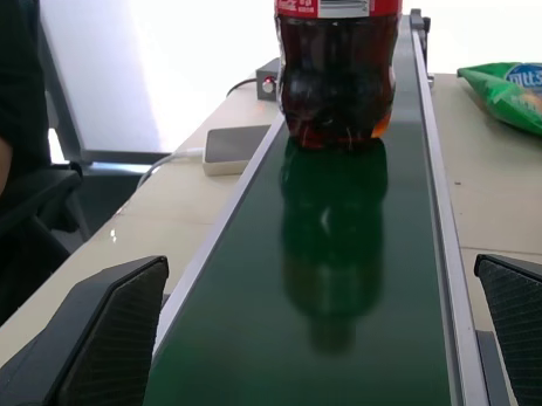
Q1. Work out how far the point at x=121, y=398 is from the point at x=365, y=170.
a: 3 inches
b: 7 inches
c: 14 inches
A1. b

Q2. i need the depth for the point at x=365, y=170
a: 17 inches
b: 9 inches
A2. b

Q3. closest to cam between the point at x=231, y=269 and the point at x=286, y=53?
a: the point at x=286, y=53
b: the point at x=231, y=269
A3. b

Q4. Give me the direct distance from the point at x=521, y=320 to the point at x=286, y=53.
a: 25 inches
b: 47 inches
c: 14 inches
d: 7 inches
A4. d

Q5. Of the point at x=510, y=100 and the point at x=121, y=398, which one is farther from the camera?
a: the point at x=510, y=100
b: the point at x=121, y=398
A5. a

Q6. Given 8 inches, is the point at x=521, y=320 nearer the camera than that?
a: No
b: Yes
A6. b

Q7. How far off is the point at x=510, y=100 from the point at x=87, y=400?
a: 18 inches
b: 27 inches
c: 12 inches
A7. a

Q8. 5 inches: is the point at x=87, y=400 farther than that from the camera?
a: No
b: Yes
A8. a

